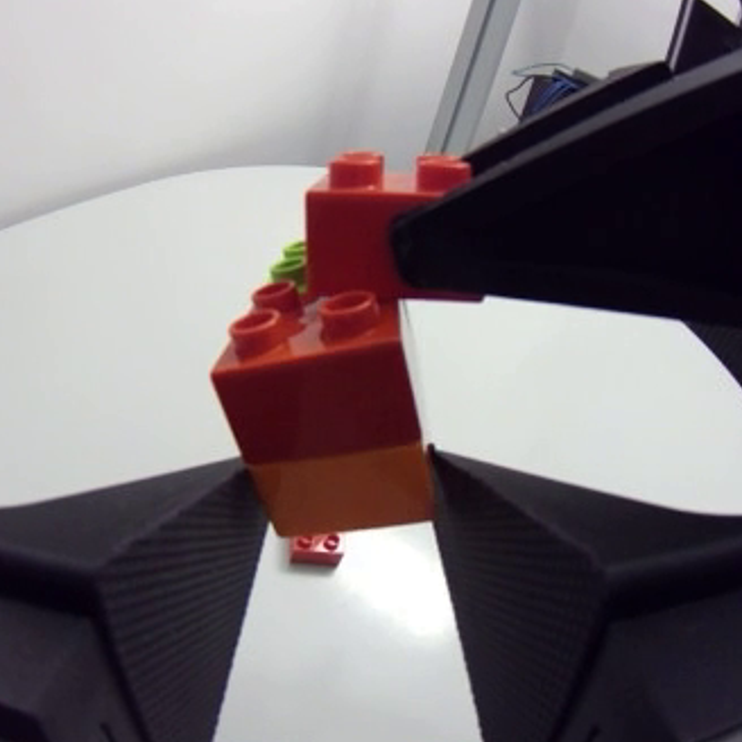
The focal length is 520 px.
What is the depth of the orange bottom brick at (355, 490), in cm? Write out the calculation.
Actual size: about 3.3 cm
Opposite edges: (263, 503), (431, 480)
Size in the image = sqrt((431 - 263)^2 + (503 - 480)^2) = 170 px
Distance from the camera = focal length * actual size / size in the image = 520 * 3.3 / 170 = 10.1 cm
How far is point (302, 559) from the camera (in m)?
0.296
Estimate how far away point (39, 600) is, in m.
0.040
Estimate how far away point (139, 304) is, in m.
0.453
